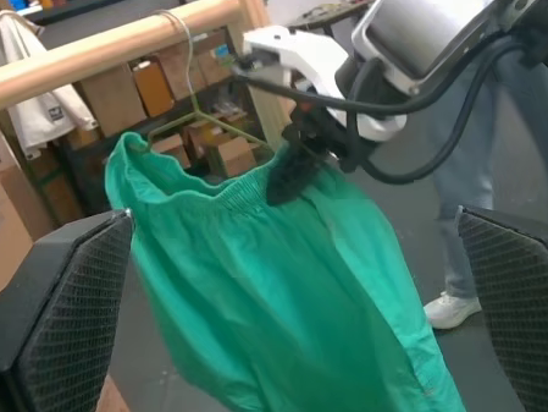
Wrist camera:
| the shorts @ (294, 291) ↔ the wooden rail @ (51, 70) distance | 26.6 cm |
| the point at (177, 284) ↔ the point at (250, 276) distance | 6.9 cm |
| the point at (76, 229) ↔ the point at (388, 0) distance | 22.1 cm |
